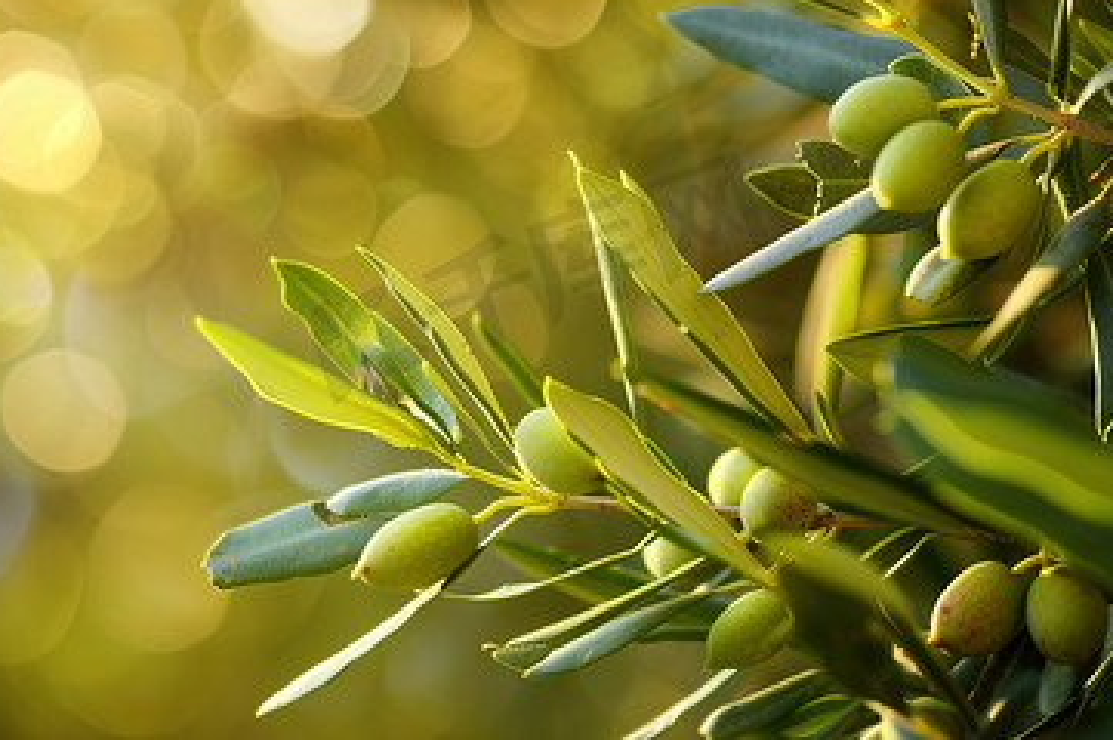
The dark green leaf at pixel [809, 460] and the cluster of olives at pixel [932, 168] are 1.9 in apart.
The span of the dark green leaf at pixel [809, 460] along its longest direction is 1.8 in.
A ruler laid along the olive fruit at pixel [417, 547] would read about 0.8 in.
Of the two, the narrow green leaf at pixel [1065, 491] and the cluster of olives at pixel [932, 168], the farther is the cluster of olives.
A straight line from the narrow green leaf at pixel [1065, 491] to the pale green leaf at pixel [682, 294] would be 3.6 in long.
The depth at the olive fruit at pixel [417, 547] is 13.9 in.
